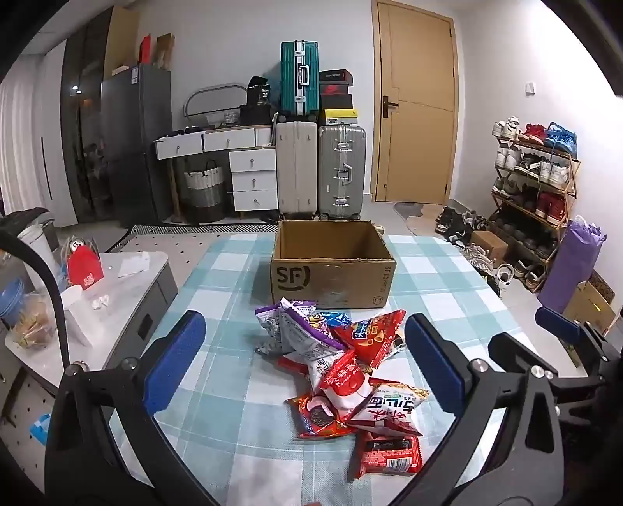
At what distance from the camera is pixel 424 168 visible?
7.665 ft

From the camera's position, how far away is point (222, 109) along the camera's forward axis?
74.51 inches

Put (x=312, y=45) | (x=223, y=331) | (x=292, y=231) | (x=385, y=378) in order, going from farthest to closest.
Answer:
(x=312, y=45) → (x=292, y=231) → (x=223, y=331) → (x=385, y=378)

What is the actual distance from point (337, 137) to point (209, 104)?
4.199ft

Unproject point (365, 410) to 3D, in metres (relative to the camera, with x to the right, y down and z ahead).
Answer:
(0.063, 0.173, 0.204)

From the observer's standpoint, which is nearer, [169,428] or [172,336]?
[172,336]

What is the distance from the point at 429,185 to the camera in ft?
7.959

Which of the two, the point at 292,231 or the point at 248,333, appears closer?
the point at 248,333

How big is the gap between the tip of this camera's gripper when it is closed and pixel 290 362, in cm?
19.6

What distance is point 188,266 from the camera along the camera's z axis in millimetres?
1344

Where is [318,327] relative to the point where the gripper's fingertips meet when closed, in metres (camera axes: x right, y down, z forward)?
(0.016, 0.062, 0.142)

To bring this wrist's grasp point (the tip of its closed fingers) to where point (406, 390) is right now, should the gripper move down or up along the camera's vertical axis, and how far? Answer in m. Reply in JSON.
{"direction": "down", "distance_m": 0.124}

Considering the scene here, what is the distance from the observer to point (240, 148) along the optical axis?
1.679 m

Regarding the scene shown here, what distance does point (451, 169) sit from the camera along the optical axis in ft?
7.674

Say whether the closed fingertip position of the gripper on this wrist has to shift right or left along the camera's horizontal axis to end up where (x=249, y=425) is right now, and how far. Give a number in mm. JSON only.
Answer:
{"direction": "left", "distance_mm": 66}

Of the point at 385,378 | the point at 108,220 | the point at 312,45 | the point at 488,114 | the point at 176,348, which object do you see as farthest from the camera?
the point at 108,220

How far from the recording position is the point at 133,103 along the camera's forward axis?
137.0 centimetres

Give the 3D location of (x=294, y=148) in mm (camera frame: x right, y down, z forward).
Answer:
(-81, -712, 1677)

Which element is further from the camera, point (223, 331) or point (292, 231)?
point (292, 231)

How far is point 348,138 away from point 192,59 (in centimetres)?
176.8

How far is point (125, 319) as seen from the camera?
463mm

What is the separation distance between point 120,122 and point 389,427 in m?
2.483

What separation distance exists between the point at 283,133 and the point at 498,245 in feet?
5.703

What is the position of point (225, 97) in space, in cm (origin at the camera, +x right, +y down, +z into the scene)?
(-73.8, -136.9, 184.1)

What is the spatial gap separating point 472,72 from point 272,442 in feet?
10.539

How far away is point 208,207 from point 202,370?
1796 millimetres

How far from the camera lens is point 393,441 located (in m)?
0.180
